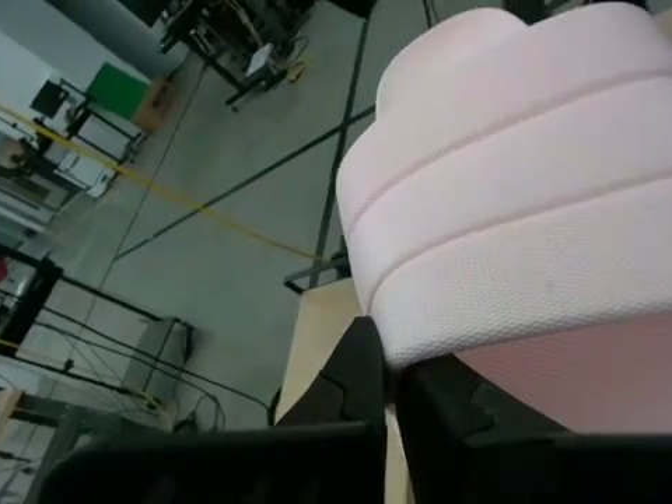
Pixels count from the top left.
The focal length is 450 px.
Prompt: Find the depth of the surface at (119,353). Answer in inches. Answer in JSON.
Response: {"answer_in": 122.6}

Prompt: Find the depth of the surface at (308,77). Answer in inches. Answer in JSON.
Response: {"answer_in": 149.9}

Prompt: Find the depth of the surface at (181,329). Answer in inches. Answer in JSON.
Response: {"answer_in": 116.4}

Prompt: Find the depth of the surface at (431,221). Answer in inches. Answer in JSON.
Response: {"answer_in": 3.7}

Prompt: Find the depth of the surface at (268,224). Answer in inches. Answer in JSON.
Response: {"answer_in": 118.9}

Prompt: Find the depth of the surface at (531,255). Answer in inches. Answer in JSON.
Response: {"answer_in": 3.2}

